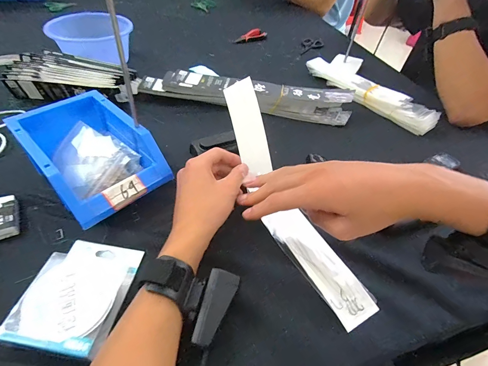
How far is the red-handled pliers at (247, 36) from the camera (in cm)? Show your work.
Edges: (232, 40), (266, 35)
Actual size across the line of sight ~ 10.1 cm
Apparent size = sqrt((266 - 232)**2 + (40 - 35)**2) = 34 px
Focal length ~ 280 px
Depth = focal length * actual size / apparent size = 280 * 10.1 / 34 = 83.2 cm
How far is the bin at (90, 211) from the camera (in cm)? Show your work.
Edges: (55, 102), (120, 210)
Actual size across the line of sight ~ 16.7 cm
Apparent size = sqrt((120 - 55)**2 + (210 - 102)**2) = 126 px
Depth = focal length * actual size / apparent size = 280 * 16.7 / 126 = 37.1 cm
